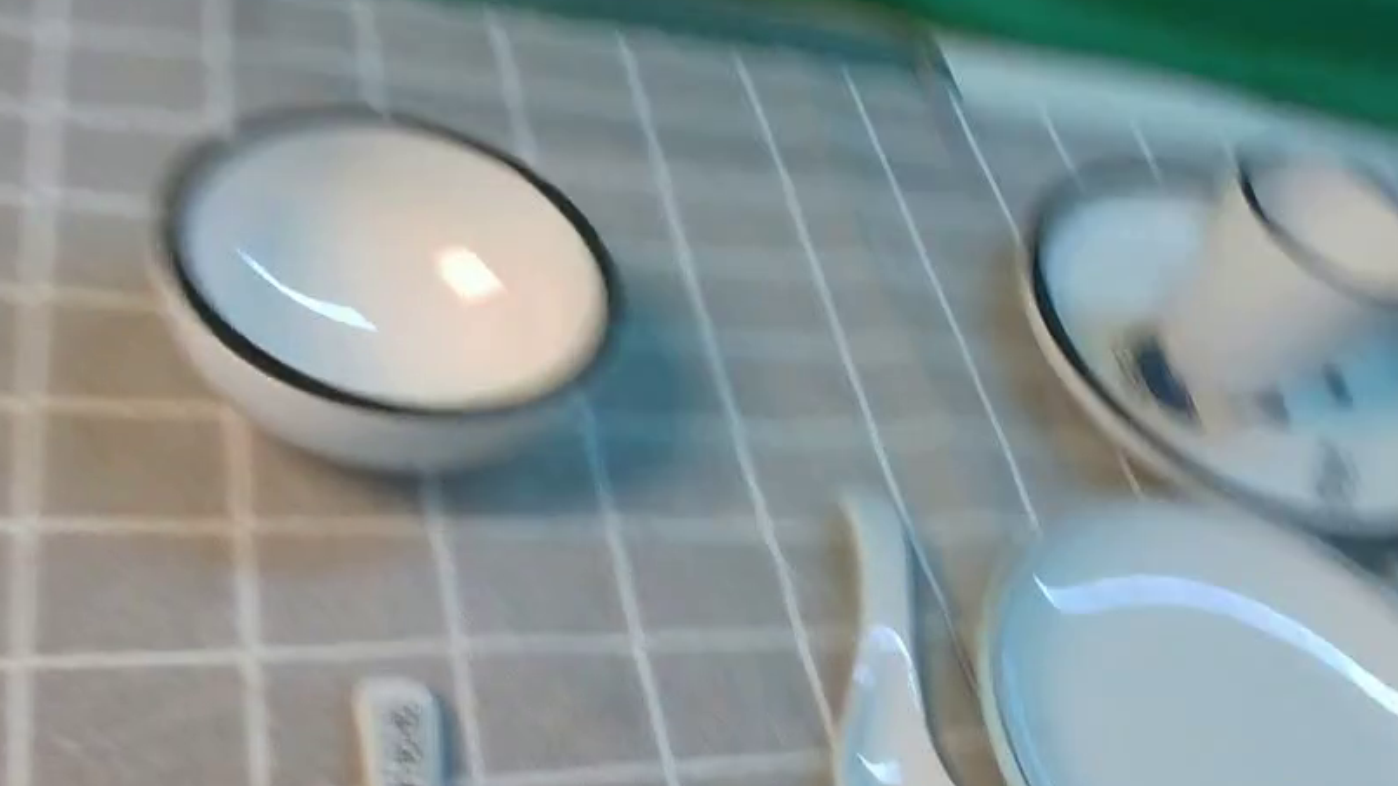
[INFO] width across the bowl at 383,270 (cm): 11
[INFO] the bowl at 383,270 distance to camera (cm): 44
